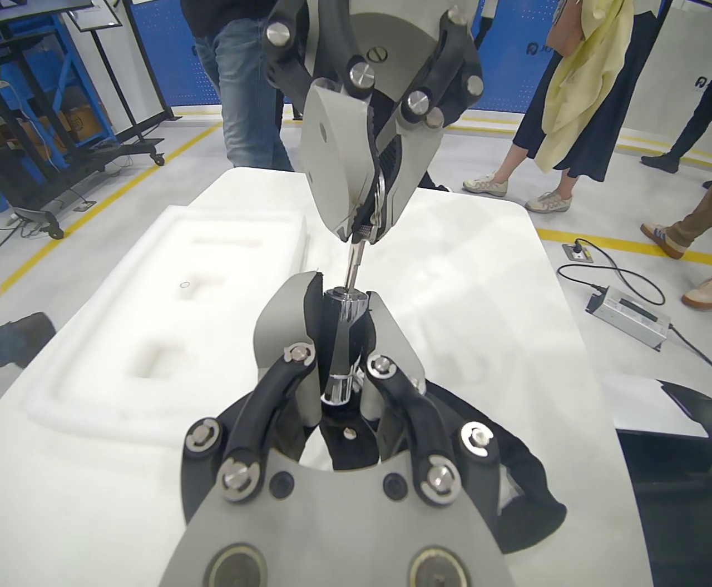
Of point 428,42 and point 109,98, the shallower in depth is point 428,42.
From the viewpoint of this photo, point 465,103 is 10.1 cm away.
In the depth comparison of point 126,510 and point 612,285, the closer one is point 126,510.
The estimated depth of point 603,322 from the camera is 99.3 cm.
